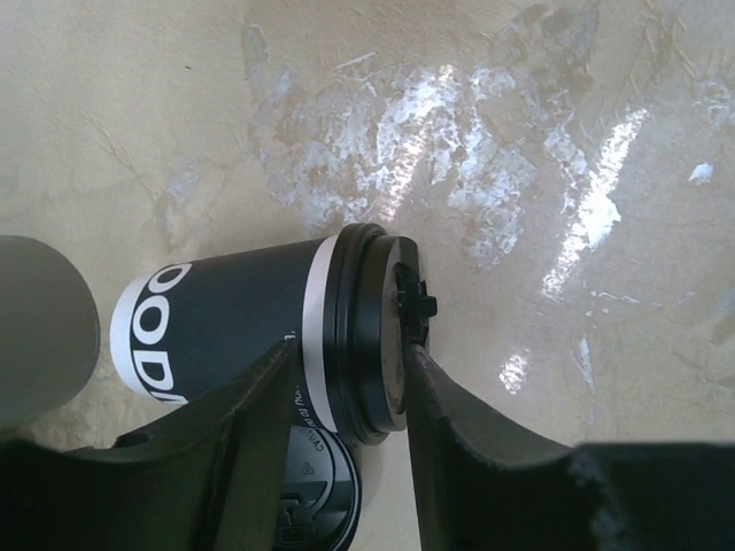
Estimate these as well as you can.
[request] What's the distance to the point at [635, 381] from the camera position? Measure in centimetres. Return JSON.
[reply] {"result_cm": 22}
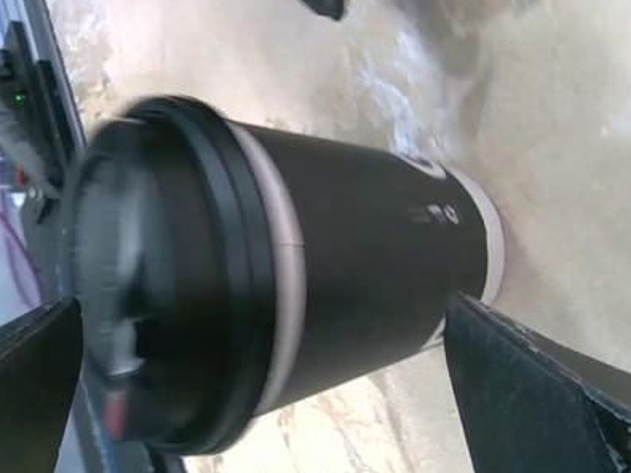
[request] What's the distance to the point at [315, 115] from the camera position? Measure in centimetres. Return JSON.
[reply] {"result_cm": 27}
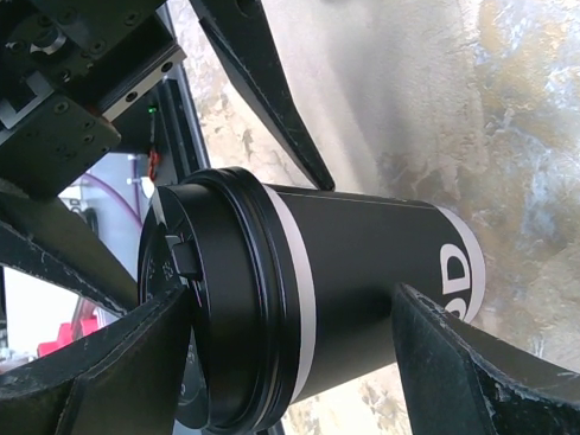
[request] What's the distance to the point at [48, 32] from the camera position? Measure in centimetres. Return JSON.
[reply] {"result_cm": 16}
